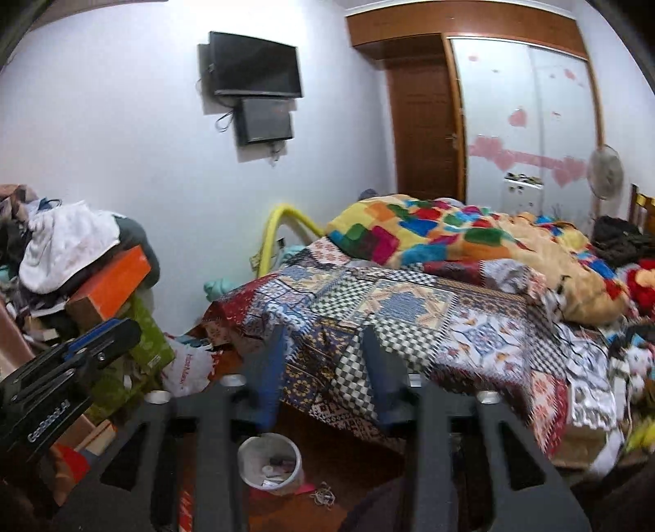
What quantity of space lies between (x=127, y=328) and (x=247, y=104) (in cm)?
144.2

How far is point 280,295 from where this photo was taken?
0.682 meters

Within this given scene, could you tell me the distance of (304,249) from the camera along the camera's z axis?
1033 millimetres

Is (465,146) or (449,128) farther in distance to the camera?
(449,128)

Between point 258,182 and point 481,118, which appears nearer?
point 258,182

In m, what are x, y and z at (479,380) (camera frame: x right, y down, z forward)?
(0.314, 0.216, 0.387)

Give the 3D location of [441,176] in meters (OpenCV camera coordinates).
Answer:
(1.473, -1.134, 2.644)

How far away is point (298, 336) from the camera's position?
1.925 feet

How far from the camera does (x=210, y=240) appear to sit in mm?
1283

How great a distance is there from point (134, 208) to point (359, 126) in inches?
86.85

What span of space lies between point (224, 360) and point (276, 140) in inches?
51.37

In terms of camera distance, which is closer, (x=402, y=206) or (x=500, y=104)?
(x=402, y=206)

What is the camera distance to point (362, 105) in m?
2.241

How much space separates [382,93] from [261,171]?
2.210 metres

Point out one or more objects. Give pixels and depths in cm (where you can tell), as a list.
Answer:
- pink scrap (301, 489)
- patchwork cover (409, 311): 60.5 cm
- small white waste bin (271, 463): 64.8 cm
- colourful blanket (450, 233)
- white shopping bag (188, 368): 92.5 cm

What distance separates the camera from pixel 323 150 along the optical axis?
1.895 m

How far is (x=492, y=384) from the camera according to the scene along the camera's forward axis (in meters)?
0.370

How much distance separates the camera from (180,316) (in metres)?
1.204
